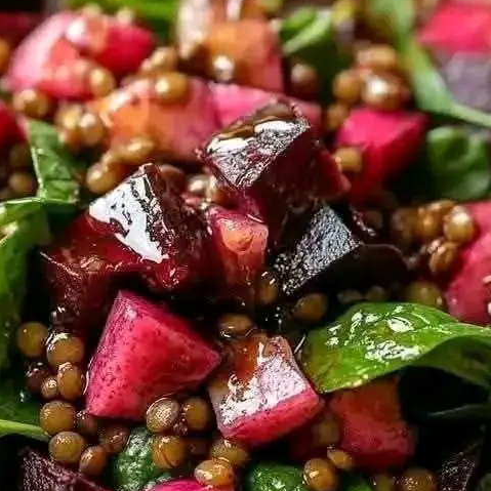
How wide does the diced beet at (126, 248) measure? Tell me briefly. It measures about 1.8 centimeters.
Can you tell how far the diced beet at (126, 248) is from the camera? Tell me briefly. Around 30.6 centimeters.
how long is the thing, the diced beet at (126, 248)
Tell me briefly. 2.7 centimeters, roughly.
